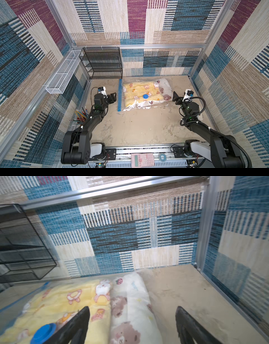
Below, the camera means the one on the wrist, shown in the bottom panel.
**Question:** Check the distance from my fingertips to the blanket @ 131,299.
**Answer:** About 244 millimetres

